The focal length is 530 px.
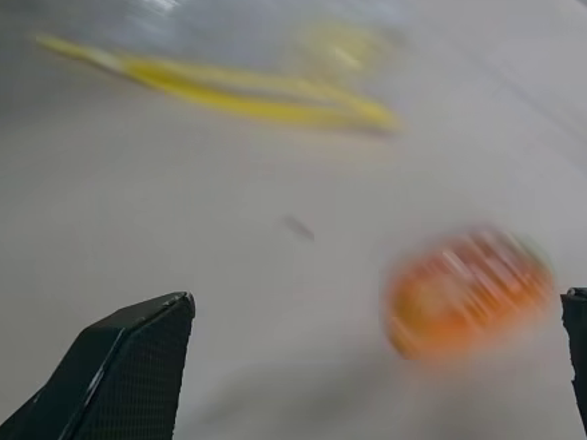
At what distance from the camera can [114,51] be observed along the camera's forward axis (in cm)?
32.7

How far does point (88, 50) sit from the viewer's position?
32.6 centimetres

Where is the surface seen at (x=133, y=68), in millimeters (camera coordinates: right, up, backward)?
(-93, 88, -318)

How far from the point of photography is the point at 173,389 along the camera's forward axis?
3.55 inches

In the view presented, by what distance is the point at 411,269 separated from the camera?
222 mm

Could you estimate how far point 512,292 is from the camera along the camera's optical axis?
0.211 m

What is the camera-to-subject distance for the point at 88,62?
0.319m

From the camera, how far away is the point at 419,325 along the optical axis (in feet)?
0.677

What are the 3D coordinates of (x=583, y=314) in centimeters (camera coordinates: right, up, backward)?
(5.1, -1.7, -8.8)

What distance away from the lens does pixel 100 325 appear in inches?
3.12

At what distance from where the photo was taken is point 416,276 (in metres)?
0.217

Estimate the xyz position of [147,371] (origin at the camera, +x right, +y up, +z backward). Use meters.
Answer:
(-0.022, -0.023, -0.079)
